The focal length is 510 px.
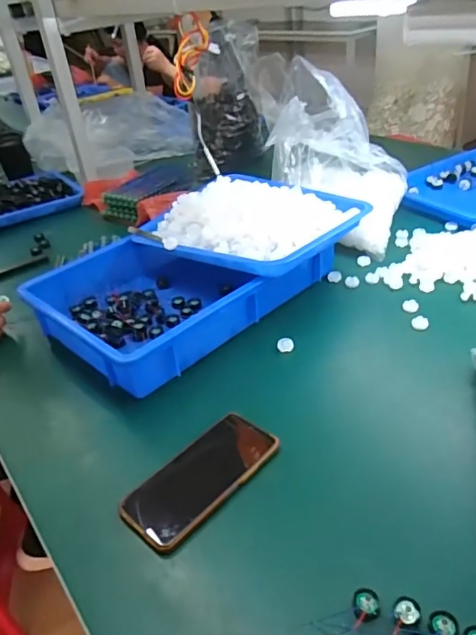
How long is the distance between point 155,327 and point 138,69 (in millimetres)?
1031

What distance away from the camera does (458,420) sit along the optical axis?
1.878ft

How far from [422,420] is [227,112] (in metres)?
0.901

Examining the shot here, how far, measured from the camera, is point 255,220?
0.776 metres

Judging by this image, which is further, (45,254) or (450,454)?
(45,254)

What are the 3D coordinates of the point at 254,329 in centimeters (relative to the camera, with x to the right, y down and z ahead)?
(2.3, 1.7, 71.5)

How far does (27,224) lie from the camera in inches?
44.18

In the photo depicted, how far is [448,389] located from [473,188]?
58.4 centimetres

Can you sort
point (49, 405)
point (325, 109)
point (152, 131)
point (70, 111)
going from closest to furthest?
point (49, 405)
point (325, 109)
point (70, 111)
point (152, 131)

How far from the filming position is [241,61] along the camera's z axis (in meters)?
1.187

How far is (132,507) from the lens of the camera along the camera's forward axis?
488mm

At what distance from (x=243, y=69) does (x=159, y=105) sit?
0.284m

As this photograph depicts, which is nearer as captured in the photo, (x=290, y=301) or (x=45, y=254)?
(x=290, y=301)

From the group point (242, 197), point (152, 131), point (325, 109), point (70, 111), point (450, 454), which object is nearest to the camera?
point (450, 454)

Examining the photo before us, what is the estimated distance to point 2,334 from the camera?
779mm

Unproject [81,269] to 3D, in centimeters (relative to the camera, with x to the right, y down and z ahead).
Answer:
(-24.4, -7.5, 79.1)

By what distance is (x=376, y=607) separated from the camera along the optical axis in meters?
0.392

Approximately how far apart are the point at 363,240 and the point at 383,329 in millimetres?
219

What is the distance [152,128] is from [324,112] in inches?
25.15

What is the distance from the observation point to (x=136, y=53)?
1.430m

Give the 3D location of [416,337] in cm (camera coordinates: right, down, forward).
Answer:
(23.8, 2.7, 68.0)

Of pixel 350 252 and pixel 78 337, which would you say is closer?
pixel 78 337

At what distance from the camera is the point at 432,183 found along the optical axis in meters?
1.052
